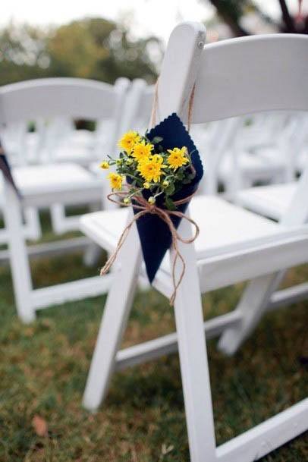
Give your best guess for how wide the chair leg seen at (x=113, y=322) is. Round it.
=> about 4 cm
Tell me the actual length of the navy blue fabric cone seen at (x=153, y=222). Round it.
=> about 25 cm
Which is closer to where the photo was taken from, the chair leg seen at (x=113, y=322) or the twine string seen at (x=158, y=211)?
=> the twine string
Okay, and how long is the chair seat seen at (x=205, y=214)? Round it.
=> about 37 cm
